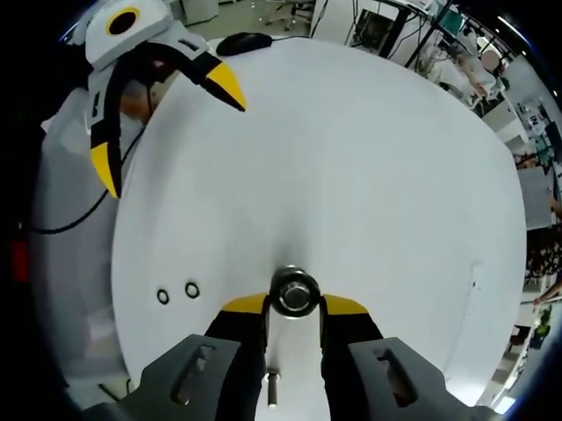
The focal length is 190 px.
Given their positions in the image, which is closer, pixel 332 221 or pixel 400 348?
pixel 400 348

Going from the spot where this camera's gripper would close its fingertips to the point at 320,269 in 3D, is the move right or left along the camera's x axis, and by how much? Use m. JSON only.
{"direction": "right", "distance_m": 0.029}

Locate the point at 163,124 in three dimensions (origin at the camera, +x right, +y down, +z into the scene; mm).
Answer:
(-183, -134, 206)

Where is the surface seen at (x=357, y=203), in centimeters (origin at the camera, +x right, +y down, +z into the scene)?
(7.8, -1.2, 19.8)

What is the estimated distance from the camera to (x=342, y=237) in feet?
0.62

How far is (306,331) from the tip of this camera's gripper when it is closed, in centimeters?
7.7

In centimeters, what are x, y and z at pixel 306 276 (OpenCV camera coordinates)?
(1.3, 4.3, 12.6)

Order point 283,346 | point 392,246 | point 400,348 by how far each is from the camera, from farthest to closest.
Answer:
point 392,246, point 283,346, point 400,348

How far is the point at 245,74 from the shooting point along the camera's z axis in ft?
0.75

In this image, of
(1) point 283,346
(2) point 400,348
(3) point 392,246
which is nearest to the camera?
(2) point 400,348

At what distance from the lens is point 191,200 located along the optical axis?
188mm

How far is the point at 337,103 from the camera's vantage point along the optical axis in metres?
0.23

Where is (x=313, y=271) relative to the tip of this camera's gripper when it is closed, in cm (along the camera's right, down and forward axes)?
(2.2, -0.4, 5.6)

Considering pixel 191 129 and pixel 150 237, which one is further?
pixel 191 129

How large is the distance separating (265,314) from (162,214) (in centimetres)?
17.6

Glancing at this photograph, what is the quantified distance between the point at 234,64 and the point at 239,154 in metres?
0.20

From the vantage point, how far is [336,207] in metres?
0.20

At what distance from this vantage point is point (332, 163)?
0.20 metres

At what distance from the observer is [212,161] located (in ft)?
0.65

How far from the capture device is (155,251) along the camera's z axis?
6.88 inches

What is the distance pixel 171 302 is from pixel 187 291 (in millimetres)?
28

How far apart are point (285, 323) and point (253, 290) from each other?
0.160 ft

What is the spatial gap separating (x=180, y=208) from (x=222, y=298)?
110 mm

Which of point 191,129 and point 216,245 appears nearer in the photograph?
point 216,245

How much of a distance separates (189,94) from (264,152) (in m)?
0.18

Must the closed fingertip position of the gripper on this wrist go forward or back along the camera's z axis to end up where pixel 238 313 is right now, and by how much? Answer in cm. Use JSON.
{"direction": "back", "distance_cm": 4.9}

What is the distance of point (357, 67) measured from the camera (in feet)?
0.82
